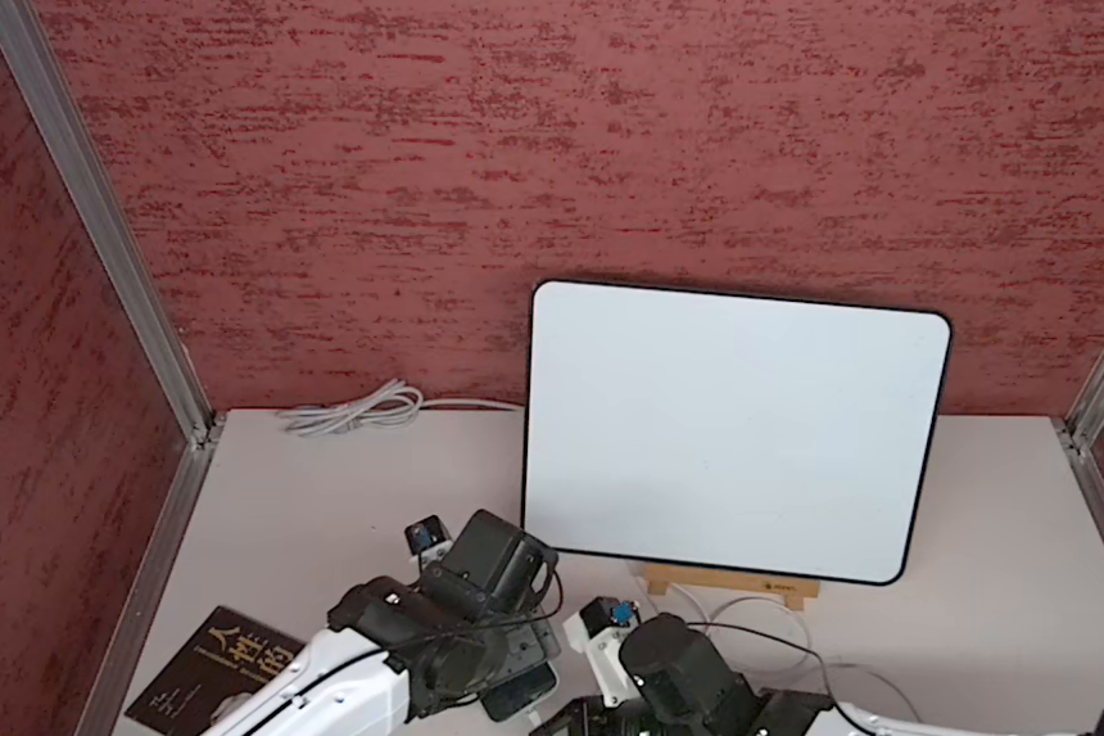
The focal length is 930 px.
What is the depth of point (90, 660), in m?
1.031
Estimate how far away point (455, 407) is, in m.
1.250
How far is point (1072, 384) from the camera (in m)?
1.236
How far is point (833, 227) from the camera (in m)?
1.048
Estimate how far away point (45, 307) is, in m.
0.943
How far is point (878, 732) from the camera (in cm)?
58.7
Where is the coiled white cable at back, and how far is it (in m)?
(306, 420), 1.193 m
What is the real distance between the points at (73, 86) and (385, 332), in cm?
40.3
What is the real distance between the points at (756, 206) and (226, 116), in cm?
56.3
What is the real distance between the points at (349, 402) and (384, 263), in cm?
20.7
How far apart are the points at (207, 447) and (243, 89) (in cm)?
48.5
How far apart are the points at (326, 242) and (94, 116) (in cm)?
25.3
